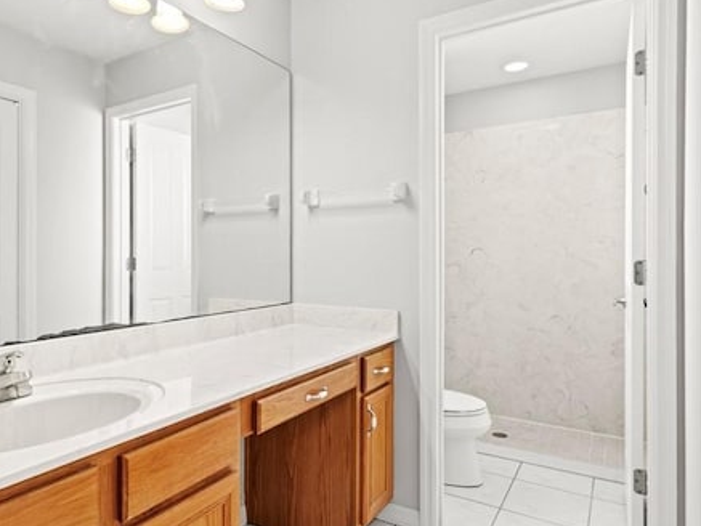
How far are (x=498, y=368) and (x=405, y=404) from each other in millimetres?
1541

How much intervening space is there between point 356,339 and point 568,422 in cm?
197

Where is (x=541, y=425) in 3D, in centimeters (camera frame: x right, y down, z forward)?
(119, 103, 330)

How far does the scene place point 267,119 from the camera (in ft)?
7.30

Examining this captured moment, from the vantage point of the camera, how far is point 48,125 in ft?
4.57

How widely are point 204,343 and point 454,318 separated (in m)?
2.12

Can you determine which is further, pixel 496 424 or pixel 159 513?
pixel 496 424

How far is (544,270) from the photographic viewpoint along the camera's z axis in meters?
3.29

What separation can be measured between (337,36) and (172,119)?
0.87 meters

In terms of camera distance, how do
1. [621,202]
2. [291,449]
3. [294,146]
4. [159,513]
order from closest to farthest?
[159,513], [291,449], [294,146], [621,202]

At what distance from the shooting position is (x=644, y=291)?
5.84 ft

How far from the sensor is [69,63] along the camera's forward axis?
1.45m

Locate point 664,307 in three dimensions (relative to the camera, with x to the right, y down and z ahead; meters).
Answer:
(0.97, 0.14, 1.67)

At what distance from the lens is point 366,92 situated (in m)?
2.15

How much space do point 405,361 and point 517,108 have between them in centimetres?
211

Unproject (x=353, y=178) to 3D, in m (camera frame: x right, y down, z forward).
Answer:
(0.01, -0.36, 2.18)

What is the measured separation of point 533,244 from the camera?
333 cm

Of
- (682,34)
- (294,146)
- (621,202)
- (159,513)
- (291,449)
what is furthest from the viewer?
(621,202)

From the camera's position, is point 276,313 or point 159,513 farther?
point 276,313

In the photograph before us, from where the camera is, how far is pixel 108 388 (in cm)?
125

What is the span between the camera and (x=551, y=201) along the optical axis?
10.8ft

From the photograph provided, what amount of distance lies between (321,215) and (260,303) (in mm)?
476

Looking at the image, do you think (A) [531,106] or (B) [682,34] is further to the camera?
(A) [531,106]
